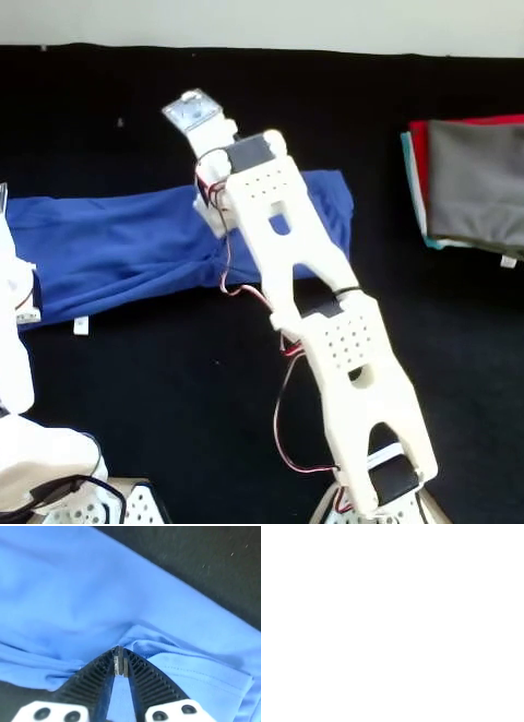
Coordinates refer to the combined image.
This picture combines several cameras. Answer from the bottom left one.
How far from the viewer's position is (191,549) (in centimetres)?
15.3

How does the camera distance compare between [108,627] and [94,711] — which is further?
[108,627]

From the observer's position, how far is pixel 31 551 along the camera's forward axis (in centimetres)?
14.2

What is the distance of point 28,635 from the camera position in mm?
145

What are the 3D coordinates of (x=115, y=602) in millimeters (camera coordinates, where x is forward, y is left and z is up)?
(146, 10, 14)

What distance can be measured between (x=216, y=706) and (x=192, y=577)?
0.115 m

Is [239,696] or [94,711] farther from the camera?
[239,696]

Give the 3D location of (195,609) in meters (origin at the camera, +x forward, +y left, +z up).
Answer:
(0.153, -0.055, 0.009)

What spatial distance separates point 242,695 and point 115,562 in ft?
0.516

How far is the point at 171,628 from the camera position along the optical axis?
0.150 m

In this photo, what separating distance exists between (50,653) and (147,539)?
0.120 meters

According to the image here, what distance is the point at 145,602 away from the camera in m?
0.148

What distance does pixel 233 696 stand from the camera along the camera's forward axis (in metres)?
0.163

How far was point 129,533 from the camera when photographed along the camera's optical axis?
149mm

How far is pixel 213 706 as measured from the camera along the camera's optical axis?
0.536ft

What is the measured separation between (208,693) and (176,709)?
0.335 ft

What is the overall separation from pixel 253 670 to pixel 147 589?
4.57 inches

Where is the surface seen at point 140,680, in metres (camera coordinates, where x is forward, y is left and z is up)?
(0.096, -0.006, -0.031)

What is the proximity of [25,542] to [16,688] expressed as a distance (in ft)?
0.413

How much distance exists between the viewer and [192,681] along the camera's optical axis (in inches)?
6.29
